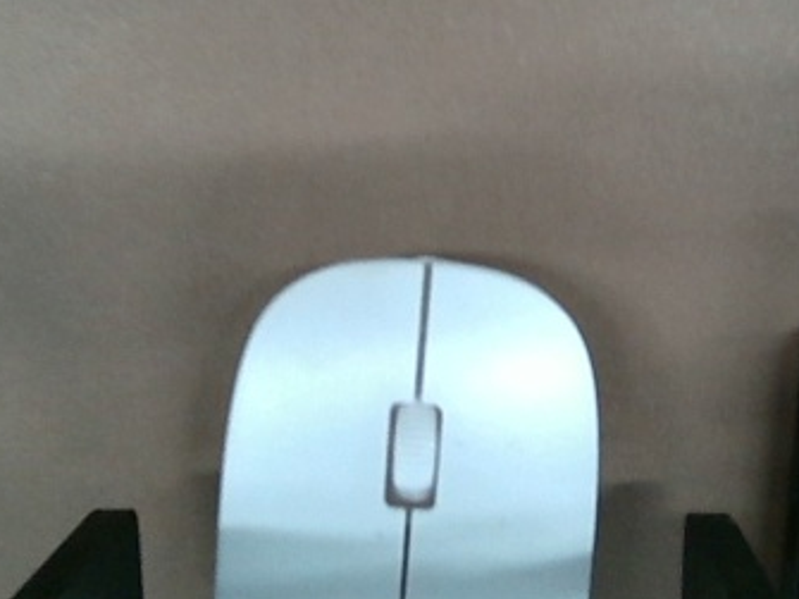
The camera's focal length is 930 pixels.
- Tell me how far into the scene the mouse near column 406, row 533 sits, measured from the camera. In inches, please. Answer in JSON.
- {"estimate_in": 5}
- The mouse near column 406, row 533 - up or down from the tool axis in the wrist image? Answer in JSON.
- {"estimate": "up"}
